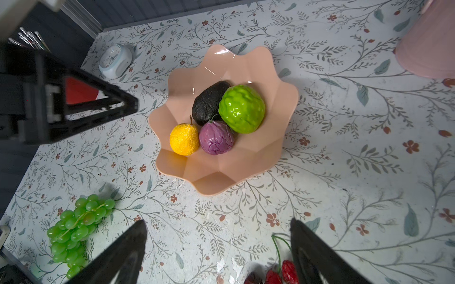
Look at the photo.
[request] How far is it, along the gripper's heading, from the fingertips to the salmon-pink fruit bowl at pixel 212,173?
[A] 25.5 cm
[B] 44.8 cm
[C] 14.5 cm
[reply] [C]
[request] What is the projected distance from the fingertips to the avocado at pixel 207,101 along the approach direction?
[A] 12.4 cm
[B] 67.5 cm
[C] 21.8 cm
[D] 38.3 cm
[reply] [C]
[request] need to line the fingers up with the yellow lemon at pixel 184,138, which way, left or right?
[A] right
[B] left
[reply] [B]
[request] How far do I need to slide sideways to line up with the purple round fruit at pixel 215,133?
[reply] Left: 0.3 cm.
[request] What left/right and up/down correction puts the avocado at pixel 207,101 dead ahead of the jaws?
[reply] Left: 1.7 cm; up: 1.6 cm.
[request] Find the left/right offset of the salmon-pink fruit bowl at pixel 212,173 relative to the tips of the gripper.
[reply] Left: 0.9 cm.
[request] how far in front of the tool tip is the purple round fruit at pixel 215,133, along the approach
[A] 11.2 cm
[B] 17.0 cm
[reply] [B]
